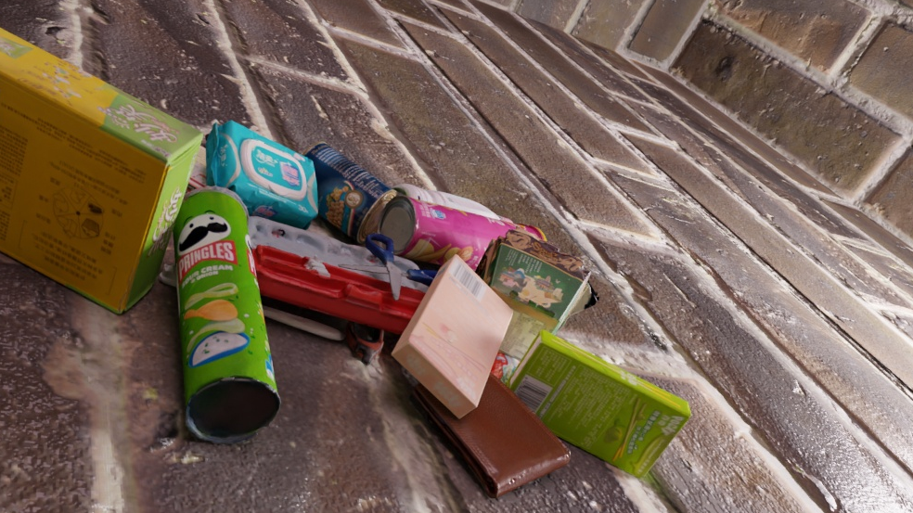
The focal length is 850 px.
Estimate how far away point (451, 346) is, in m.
0.77
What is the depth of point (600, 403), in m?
0.80
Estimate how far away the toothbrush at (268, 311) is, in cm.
78.4
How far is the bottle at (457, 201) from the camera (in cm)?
107.5
